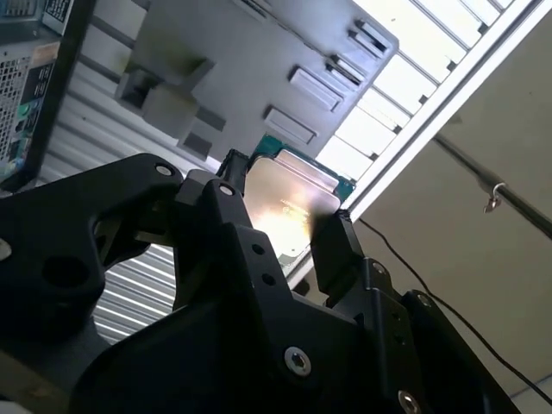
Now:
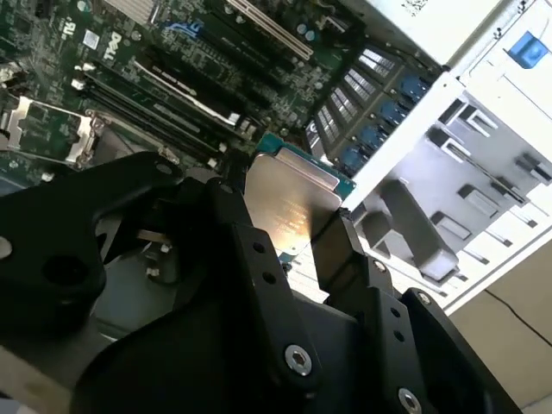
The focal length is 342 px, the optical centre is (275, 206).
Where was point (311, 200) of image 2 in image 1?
moved
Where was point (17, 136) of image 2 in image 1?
out of view
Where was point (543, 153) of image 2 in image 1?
[387, 24]
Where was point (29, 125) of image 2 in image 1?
out of view
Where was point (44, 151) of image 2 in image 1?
out of view
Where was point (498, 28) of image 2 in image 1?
out of view
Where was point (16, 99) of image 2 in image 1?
out of view
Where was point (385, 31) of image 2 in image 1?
out of view
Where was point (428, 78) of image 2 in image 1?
out of view
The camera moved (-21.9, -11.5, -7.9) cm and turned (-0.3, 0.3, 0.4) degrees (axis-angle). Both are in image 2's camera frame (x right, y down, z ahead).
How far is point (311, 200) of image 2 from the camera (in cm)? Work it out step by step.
Match in image 1: it moved, so can't triangulate
Depth by eye ≈ 14.2 cm
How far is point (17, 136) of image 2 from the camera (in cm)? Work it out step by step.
Match in image 1: out of view, so can't triangulate
Depth by eye ≈ 32.5 cm
